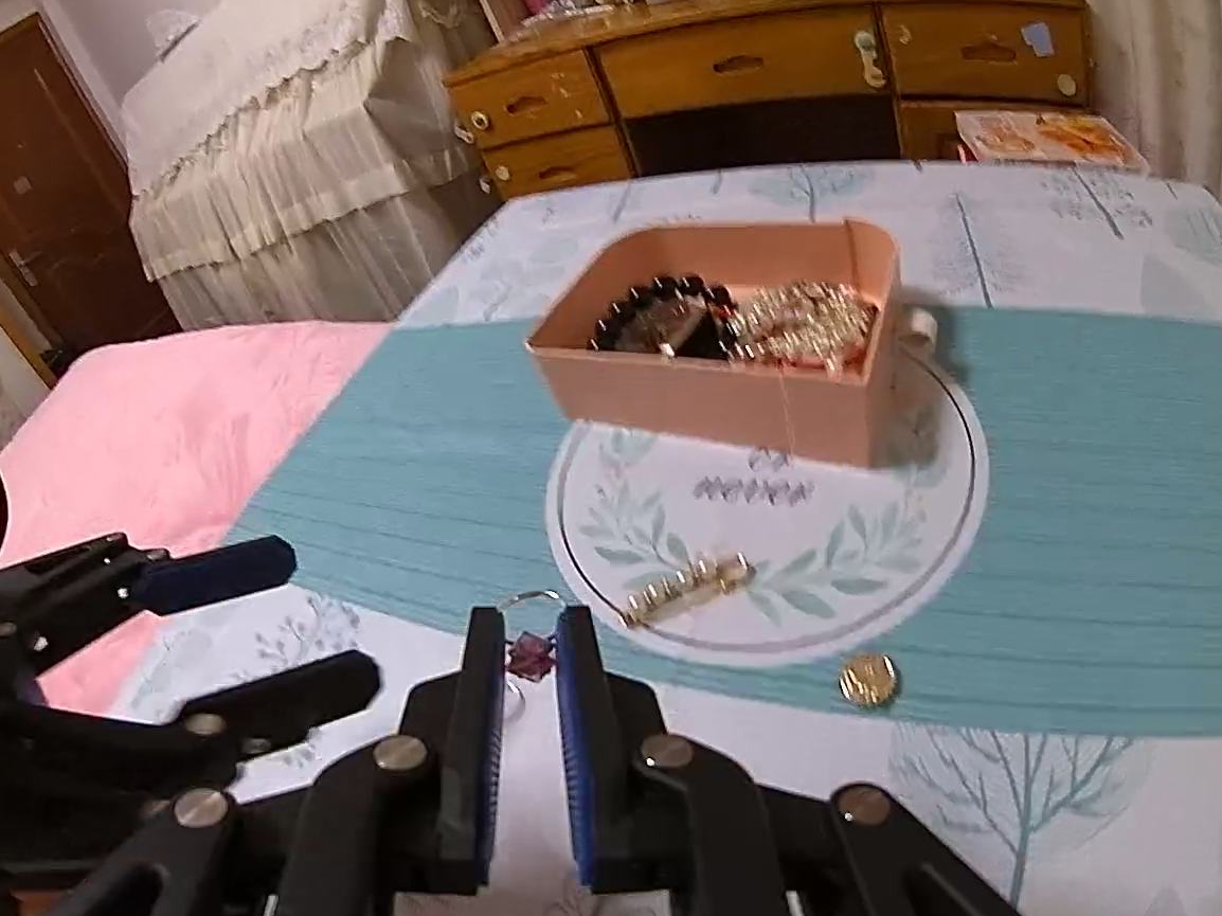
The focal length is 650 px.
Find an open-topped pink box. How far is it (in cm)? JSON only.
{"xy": [810, 412], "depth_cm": 24.6}
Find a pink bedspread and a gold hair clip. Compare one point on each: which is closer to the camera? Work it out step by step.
Pink bedspread: pixel (151, 441), depth ≈ 92.3 cm
Gold hair clip: pixel (728, 575), depth ≈ 24.5 cm
Depths: 24.5 < 92.3
Closer to the camera: gold hair clip
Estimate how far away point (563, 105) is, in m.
1.085
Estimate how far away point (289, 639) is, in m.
0.314
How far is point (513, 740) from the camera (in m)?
0.229
